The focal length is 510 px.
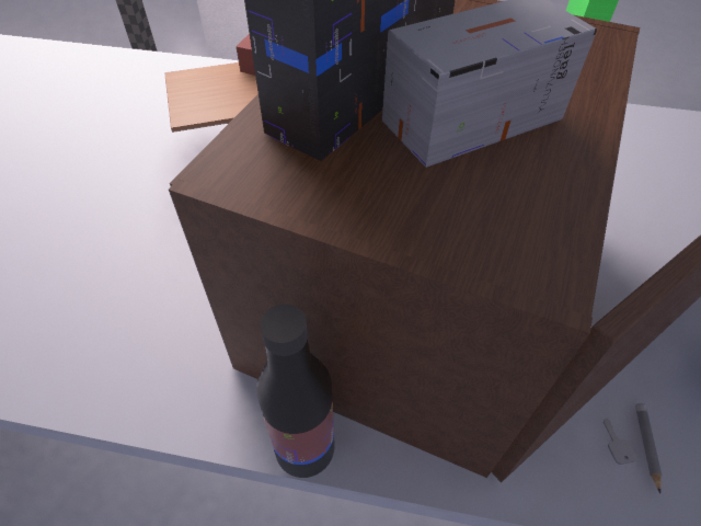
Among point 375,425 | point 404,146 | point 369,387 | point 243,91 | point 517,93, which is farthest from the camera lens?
point 243,91

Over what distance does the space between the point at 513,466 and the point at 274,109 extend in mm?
364

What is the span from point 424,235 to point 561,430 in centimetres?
31.9

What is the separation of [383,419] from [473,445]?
0.09 meters

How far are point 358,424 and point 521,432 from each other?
17.7 centimetres

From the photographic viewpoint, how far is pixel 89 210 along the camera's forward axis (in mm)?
720

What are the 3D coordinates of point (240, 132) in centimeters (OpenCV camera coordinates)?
(-8.7, -10.3, 40.1)

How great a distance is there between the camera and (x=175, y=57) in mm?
985

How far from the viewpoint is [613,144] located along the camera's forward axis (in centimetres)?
39.5

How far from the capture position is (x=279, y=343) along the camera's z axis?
32.4cm

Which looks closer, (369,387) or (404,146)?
(404,146)

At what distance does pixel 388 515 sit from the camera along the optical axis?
1.15m

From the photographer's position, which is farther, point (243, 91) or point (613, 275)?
point (243, 91)

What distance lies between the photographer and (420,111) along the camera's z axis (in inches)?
13.92

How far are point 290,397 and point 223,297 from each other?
0.12 m

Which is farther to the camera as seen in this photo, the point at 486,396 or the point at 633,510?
the point at 633,510

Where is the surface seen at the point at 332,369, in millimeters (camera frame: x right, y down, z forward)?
(-16, 97, 461)

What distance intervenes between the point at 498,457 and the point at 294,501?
0.85m

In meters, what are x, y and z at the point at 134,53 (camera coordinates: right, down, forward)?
(-0.424, -0.411, 0.995)

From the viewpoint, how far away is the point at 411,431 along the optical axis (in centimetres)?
48.7

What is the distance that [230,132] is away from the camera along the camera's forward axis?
1.315 feet

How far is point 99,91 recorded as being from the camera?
0.91 metres

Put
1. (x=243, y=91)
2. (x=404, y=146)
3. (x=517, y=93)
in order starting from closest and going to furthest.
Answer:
1. (x=517, y=93)
2. (x=404, y=146)
3. (x=243, y=91)
